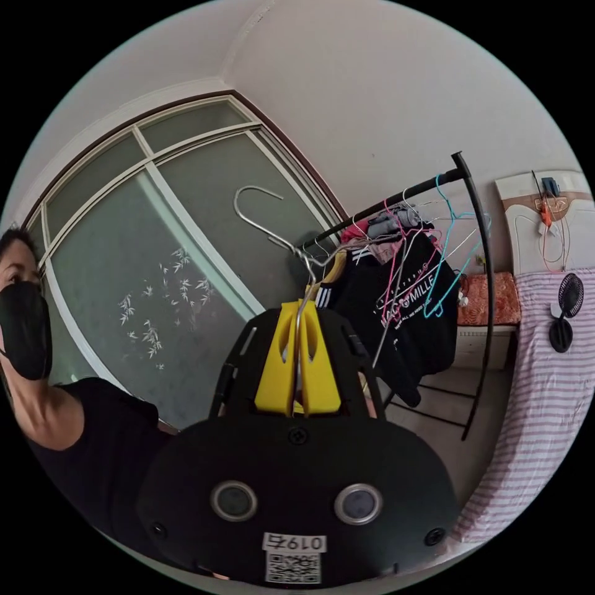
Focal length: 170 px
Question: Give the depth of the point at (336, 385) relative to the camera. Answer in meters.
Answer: 0.066 meters

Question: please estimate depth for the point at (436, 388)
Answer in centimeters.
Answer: 99.7 centimeters

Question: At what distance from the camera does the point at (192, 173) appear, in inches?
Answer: 28.2 inches

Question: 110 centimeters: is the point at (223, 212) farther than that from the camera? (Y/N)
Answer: N

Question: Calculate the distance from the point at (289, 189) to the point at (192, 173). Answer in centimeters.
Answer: 64.9 centimeters

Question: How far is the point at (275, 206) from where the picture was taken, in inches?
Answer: 39.9 inches

